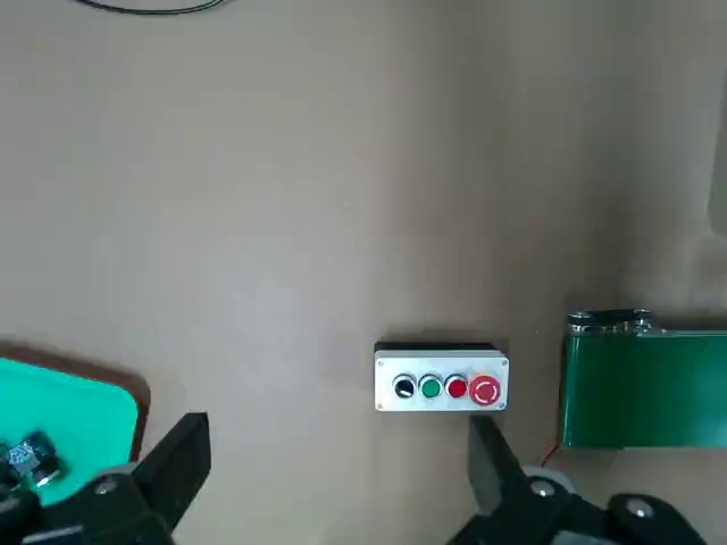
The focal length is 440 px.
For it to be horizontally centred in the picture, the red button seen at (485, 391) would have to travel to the left.
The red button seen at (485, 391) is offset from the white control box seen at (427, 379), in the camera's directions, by 7.1 centimetres right, 1.3 centimetres down and 0.7 centimetres back.
